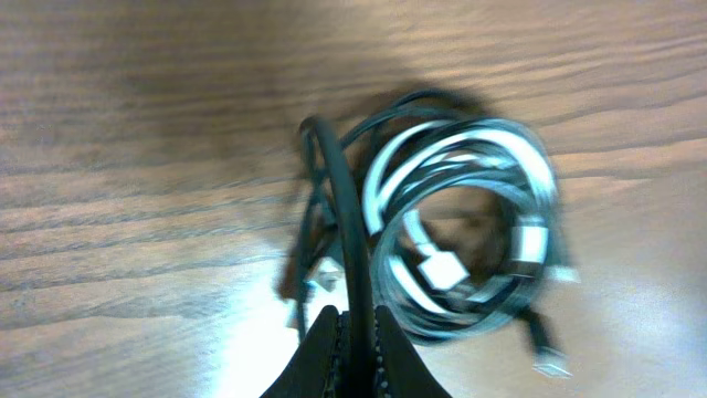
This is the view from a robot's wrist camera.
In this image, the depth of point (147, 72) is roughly 0.15m.
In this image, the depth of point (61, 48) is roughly 0.14m.
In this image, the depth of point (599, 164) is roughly 0.22m.
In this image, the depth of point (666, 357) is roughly 0.25m.
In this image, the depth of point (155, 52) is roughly 0.15m.
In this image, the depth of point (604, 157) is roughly 0.22m.
